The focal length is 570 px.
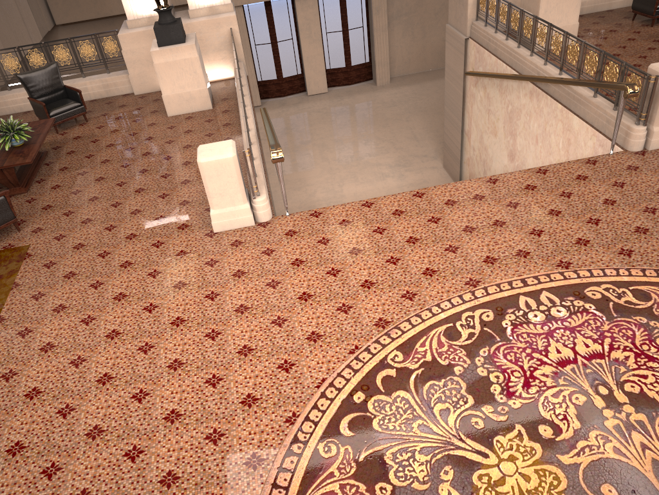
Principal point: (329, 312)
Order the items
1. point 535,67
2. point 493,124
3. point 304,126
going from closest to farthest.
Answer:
point 535,67
point 493,124
point 304,126

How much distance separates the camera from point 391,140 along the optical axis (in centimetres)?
1415

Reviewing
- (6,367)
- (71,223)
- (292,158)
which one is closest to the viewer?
(6,367)

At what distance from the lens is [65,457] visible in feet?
13.0

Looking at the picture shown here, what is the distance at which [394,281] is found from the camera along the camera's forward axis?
5.04 m

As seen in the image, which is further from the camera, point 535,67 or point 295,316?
point 535,67

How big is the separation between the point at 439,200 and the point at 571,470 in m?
3.35

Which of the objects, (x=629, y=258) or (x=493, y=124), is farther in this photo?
(x=493, y=124)

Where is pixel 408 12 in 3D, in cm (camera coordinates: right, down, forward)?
(232, -873, 1652)

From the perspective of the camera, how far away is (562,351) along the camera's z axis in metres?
4.20

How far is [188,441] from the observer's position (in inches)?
156

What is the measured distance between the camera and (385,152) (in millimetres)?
13699

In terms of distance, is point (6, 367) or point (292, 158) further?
point (292, 158)

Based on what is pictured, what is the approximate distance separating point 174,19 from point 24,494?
7070 millimetres

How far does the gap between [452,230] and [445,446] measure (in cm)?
254

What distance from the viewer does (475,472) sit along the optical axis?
3526 millimetres

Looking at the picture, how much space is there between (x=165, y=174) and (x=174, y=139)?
1.11 metres

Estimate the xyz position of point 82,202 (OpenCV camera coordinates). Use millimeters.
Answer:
(-3017, -1339, 6912)

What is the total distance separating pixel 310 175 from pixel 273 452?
405 inches

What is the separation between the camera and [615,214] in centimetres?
544

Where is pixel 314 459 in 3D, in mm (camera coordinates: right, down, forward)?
(-99, 967, 3729)

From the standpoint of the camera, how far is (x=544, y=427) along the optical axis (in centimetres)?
372

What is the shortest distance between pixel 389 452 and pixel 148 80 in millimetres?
8433
